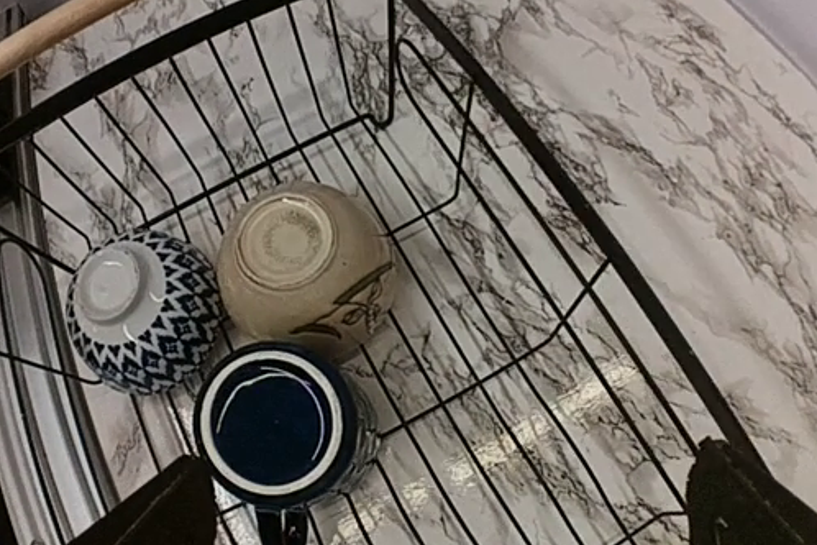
- Pulling the patterned bowl at (145, 309) to centre it in the picture: is the trailing edge its right or left side?
= left
- Trimming one side off the image so that the patterned bowl at (145, 309) stays in, which side goes, the left or right?
= right
